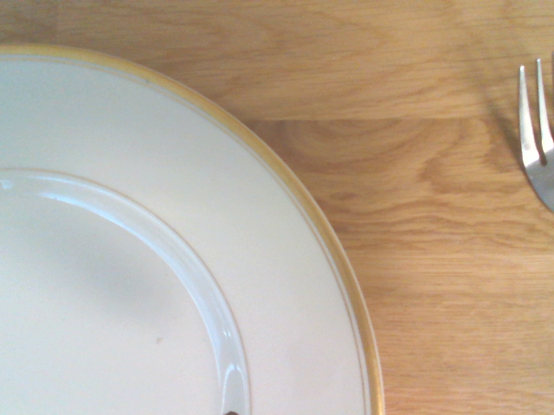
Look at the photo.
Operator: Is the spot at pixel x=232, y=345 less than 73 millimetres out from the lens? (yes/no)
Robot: No.
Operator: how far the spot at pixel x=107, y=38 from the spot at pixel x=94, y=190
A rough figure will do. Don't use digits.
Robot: Sixty-two millimetres.
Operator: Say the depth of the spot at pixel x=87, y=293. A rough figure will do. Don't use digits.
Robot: One hundred ninety-three millimetres.
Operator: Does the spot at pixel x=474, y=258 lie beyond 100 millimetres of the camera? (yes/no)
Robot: Yes.
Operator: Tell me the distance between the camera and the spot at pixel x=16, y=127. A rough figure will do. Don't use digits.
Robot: One hundred eighty-four millimetres.
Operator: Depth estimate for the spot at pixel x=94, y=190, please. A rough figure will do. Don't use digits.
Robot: One hundred eighty-seven millimetres.
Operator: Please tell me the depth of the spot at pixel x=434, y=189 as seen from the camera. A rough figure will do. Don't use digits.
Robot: One hundred ninety-seven millimetres.
